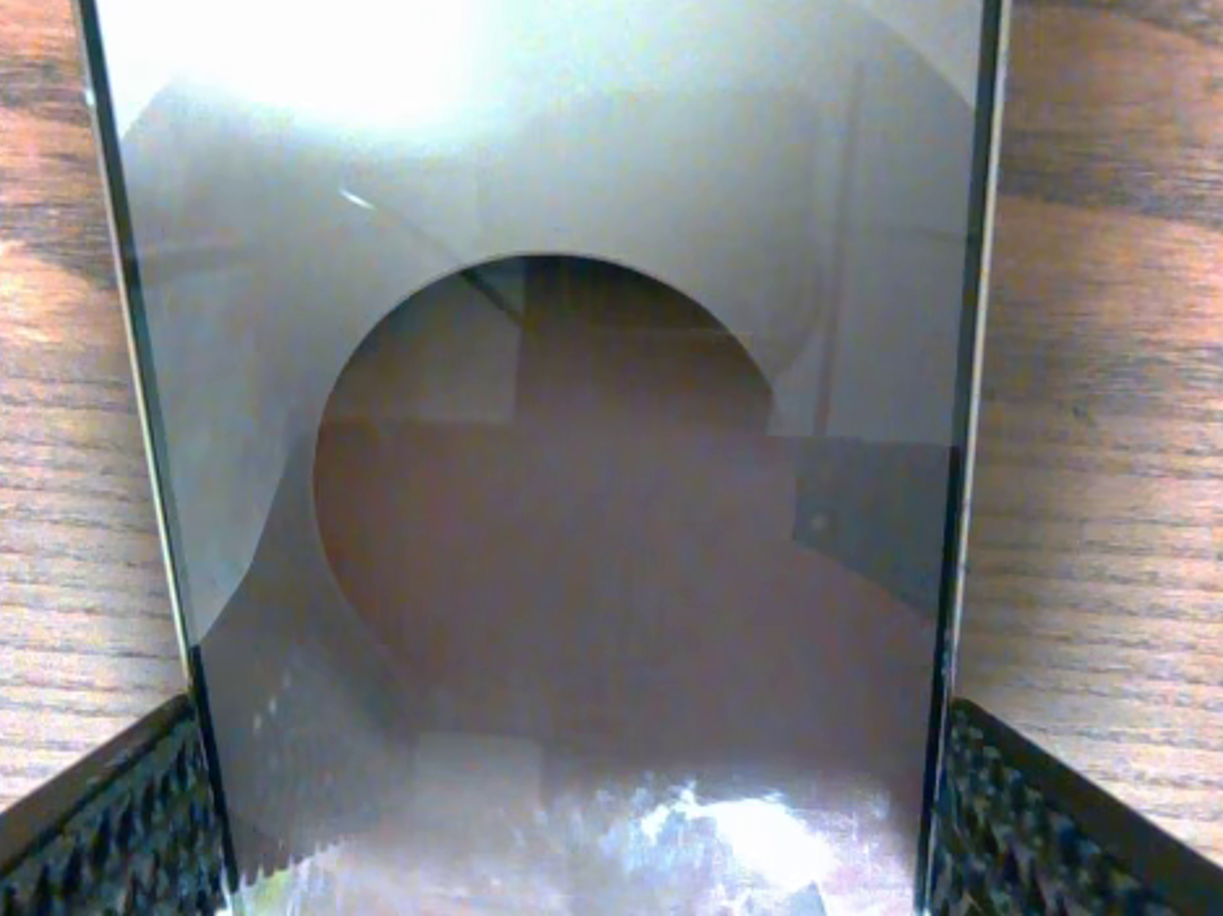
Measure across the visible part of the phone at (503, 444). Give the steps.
Physical span: about 7.8 cm
Edge pixels: (149, 444), (971, 444)
Span in pixels = 971 - 149 = 822 px
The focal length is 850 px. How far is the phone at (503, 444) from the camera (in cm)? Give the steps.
Distance = focal length * physical span / span in pixels = 850 * 7.8 / 822 = 8.1 cm
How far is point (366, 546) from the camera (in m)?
0.08
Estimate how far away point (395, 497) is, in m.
0.08
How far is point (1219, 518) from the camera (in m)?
0.09
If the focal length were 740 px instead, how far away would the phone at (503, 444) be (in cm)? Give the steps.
Distance = focal length * physical span / span in pixels = 740 * 7.8 / 822 = 7.0 cm
